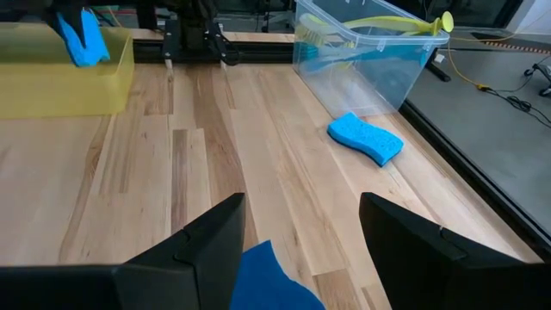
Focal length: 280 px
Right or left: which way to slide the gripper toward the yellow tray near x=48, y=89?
Left.

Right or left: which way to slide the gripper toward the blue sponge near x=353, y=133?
Right.

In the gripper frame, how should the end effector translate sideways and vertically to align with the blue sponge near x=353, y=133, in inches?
Right by 4.0 in and down by 2.5 in.

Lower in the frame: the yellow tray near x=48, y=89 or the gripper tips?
The gripper tips.

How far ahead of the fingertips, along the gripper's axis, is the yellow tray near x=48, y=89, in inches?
11.0 in.

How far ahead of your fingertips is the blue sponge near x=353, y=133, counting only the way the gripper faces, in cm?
32.2 cm.

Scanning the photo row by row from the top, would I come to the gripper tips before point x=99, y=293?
Yes.

